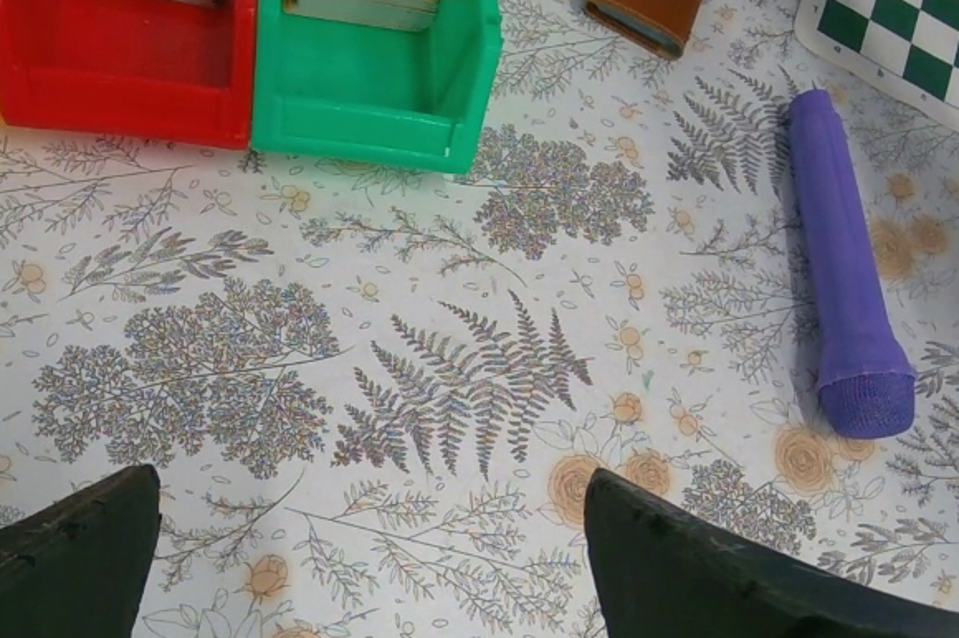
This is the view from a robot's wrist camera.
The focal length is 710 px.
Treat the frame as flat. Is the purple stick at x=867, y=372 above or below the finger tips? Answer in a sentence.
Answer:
In the frame, the purple stick at x=867, y=372 is above the finger tips.
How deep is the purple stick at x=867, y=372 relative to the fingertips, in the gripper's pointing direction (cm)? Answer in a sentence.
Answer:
Measured along the approach axis, the fingertips are short of the purple stick by 18.0 cm.
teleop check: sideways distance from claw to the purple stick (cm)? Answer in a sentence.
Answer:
To line the gripper up with the purple stick, it needs to move 27.5 cm right.
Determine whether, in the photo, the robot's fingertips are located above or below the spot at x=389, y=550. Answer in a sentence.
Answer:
The robot's fingertips appear above the spot at x=389, y=550 in the photo.
